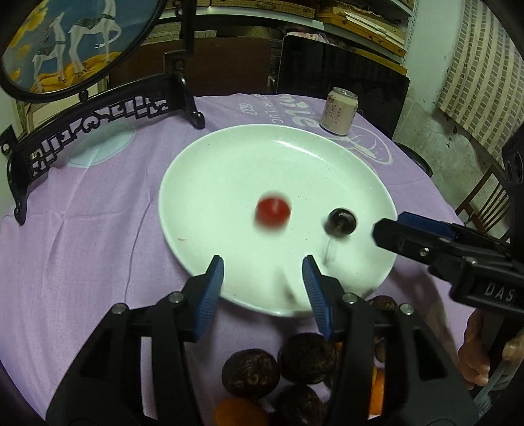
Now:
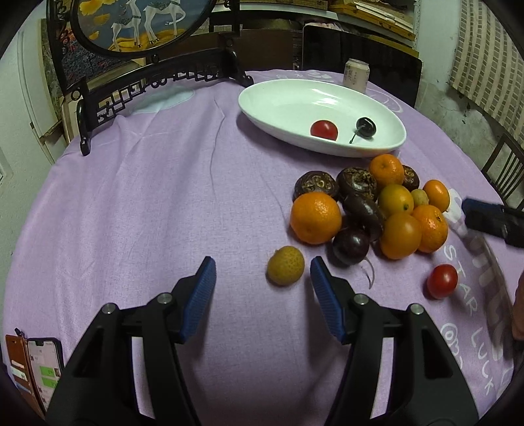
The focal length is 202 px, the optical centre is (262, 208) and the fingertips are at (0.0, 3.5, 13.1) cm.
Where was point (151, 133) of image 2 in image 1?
[73, 215]
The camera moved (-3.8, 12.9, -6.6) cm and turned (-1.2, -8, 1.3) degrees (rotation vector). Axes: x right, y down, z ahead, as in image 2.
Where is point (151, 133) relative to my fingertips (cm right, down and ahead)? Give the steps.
In image 1: (73, 215)
Lens distortion: too large to triangulate
Depth ≈ 26.8 cm
Right of the camera ≈ -17.4 cm
Down from the camera ≈ -11.8 cm
From the fingertips = (right, down, depth) - fingertips = (-17.4, -11.8, 26.8) - (0.0, 3.5, 13.1) = (-17.4, -15.3, 13.7) cm
Between the fingers? no
